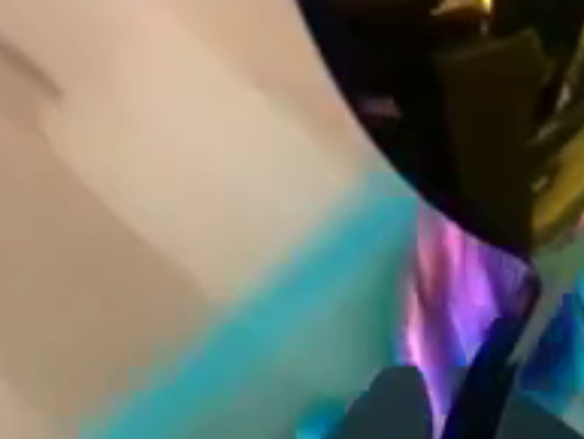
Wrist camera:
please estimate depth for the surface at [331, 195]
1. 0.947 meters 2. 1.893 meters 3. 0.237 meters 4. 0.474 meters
3.
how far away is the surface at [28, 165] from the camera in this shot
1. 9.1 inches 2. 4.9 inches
1.
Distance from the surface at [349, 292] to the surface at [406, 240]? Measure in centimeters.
1.9 centimeters.
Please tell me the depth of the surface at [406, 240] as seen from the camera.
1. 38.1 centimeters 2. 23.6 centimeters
2.
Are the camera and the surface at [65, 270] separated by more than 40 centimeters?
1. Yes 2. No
2.
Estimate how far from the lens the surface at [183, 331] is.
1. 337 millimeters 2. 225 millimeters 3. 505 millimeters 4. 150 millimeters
2.
